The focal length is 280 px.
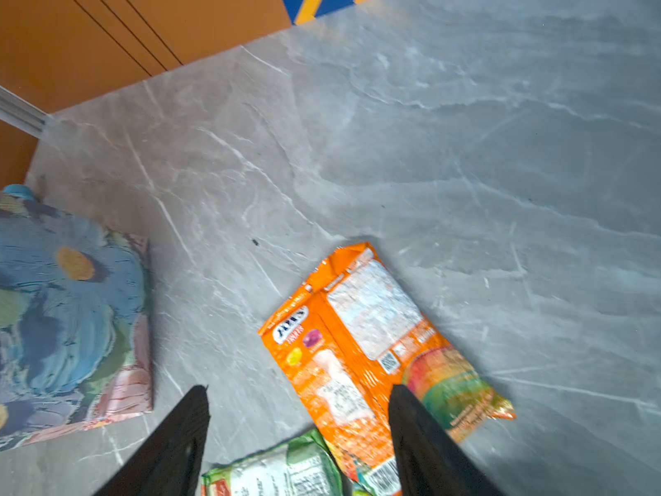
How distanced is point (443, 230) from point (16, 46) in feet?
2.312

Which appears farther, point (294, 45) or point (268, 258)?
point (294, 45)

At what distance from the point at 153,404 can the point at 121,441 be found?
0.058 m

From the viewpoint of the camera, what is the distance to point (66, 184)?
1.506ft

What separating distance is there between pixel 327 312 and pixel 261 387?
10.6cm

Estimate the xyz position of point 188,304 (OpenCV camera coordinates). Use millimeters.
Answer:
(-172, 64, 318)

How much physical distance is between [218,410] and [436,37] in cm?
43.8

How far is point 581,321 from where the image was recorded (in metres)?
0.223

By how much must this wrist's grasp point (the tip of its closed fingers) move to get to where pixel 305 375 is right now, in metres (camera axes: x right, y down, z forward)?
(-0.010, 0.051, 0.139)

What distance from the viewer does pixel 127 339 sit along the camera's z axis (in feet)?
0.868

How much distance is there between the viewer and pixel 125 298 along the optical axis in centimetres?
27.6

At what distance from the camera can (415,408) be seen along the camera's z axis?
8.3cm

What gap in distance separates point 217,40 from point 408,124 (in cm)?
32.8

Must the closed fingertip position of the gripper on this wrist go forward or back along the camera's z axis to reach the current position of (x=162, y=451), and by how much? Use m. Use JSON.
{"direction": "back", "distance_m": 0.032}

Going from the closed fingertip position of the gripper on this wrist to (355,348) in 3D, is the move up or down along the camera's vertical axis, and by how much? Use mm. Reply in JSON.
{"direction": "down", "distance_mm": 26}

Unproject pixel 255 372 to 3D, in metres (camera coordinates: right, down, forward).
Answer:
(-0.078, 0.118, 0.277)

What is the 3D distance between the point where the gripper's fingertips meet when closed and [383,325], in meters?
0.145

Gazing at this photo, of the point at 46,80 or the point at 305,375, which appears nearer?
the point at 305,375

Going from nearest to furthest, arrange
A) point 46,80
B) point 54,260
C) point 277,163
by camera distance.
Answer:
point 54,260 → point 277,163 → point 46,80

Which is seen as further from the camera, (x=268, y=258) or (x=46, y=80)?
(x=46, y=80)

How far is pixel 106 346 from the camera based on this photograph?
239mm

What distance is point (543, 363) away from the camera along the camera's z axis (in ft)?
0.731

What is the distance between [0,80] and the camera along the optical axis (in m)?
0.456

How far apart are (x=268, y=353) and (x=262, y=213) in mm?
146

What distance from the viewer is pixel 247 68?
1.283ft

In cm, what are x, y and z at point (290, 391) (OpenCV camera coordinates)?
(-4.0, 12.6, 26.4)

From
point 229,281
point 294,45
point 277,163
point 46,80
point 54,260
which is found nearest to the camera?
point 54,260
